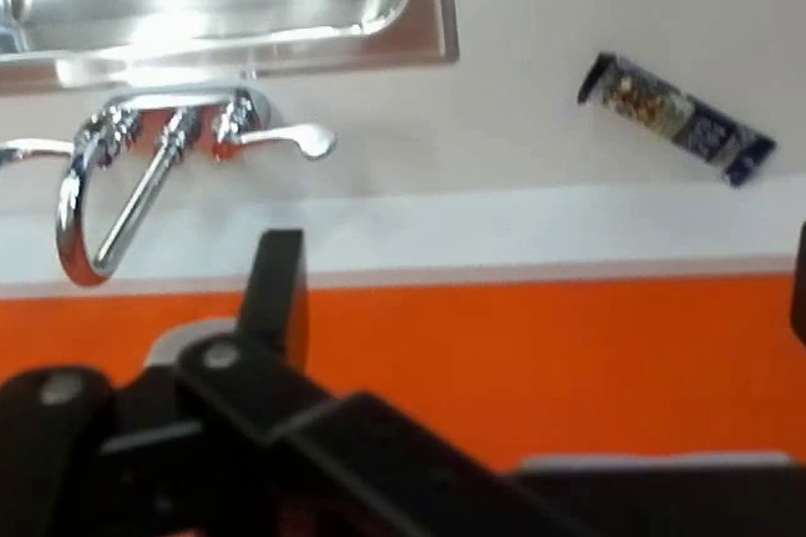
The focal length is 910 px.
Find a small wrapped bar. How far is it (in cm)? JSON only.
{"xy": [677, 117], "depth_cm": 73.8}
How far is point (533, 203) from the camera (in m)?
0.776
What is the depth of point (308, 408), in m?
0.099
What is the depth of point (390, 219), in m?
0.784
